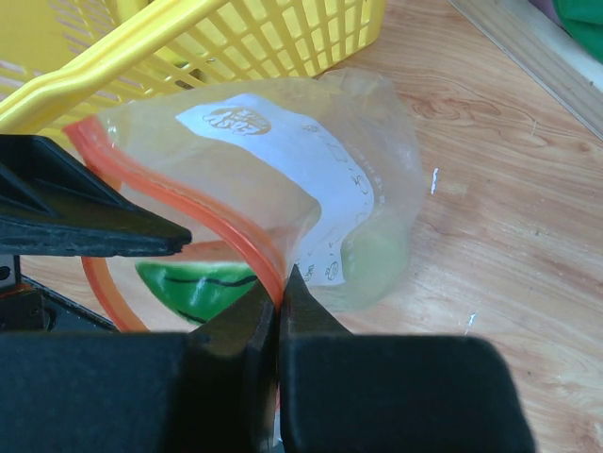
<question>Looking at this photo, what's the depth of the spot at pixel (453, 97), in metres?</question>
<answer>0.361 m</answer>
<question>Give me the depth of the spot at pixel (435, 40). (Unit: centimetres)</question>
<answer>36.4 cm</answer>
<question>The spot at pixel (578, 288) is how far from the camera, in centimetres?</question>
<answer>34.0 cm</answer>
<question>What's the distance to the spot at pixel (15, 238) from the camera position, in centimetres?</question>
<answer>9.5 cm</answer>
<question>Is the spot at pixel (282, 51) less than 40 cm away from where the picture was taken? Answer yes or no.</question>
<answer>yes</answer>
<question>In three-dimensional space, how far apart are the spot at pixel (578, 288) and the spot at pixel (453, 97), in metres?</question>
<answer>0.216 m</answer>
